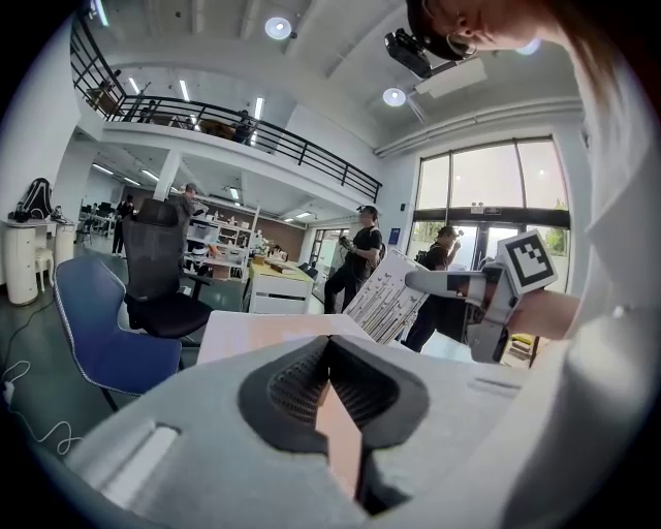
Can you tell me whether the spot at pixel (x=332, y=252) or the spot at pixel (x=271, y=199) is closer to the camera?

the spot at pixel (x=271, y=199)

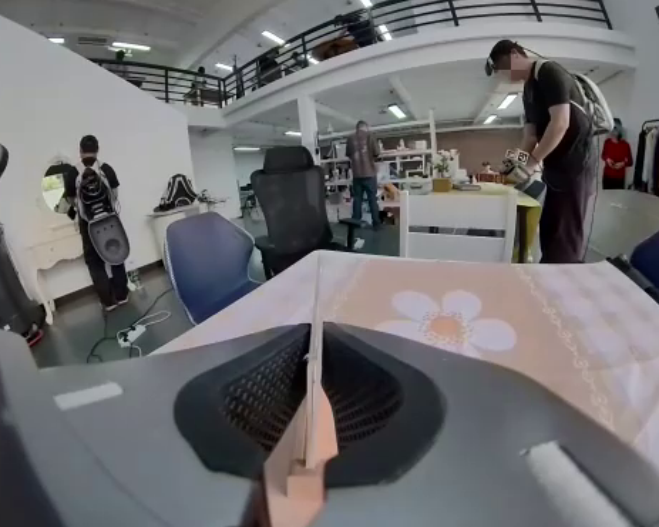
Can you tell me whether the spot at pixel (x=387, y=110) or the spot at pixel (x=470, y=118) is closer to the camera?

the spot at pixel (x=387, y=110)

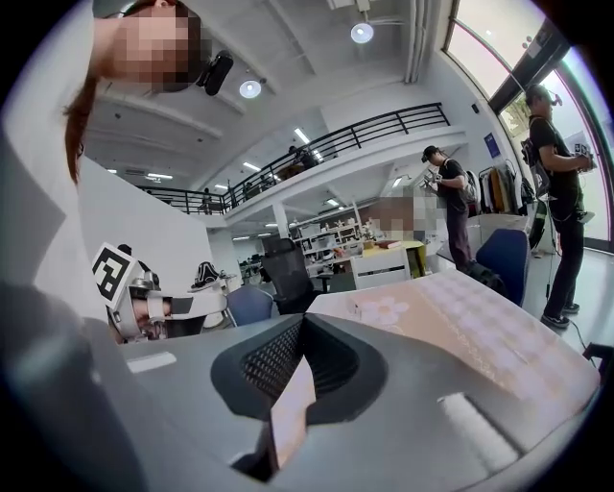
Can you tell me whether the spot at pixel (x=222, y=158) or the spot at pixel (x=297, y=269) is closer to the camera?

the spot at pixel (x=297, y=269)

